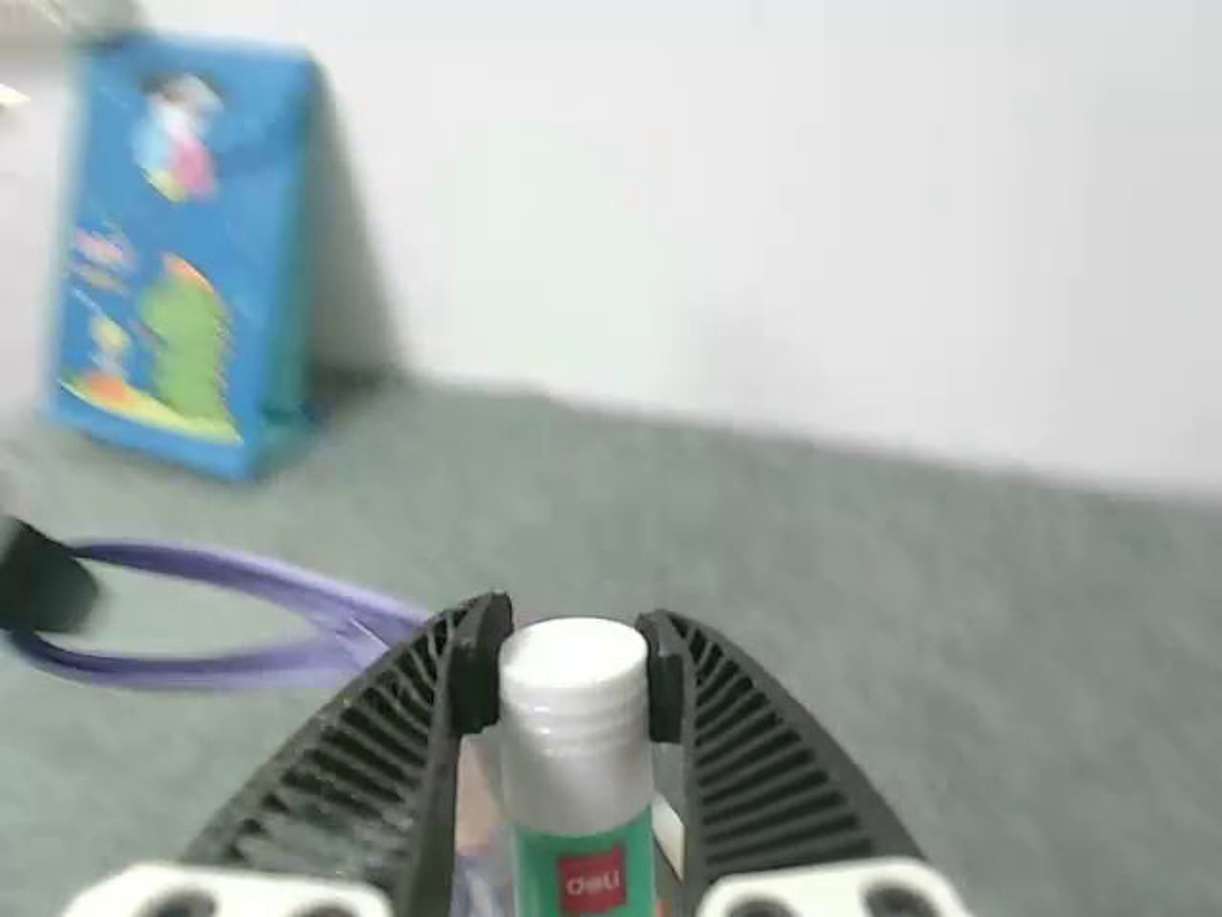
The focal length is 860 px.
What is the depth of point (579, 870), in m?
0.117
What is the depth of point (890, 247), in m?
0.472
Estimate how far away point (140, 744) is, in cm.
40.1
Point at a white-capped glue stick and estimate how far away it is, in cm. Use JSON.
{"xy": [573, 736], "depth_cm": 11.3}
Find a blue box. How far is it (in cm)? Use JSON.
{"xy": [184, 260], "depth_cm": 56.1}
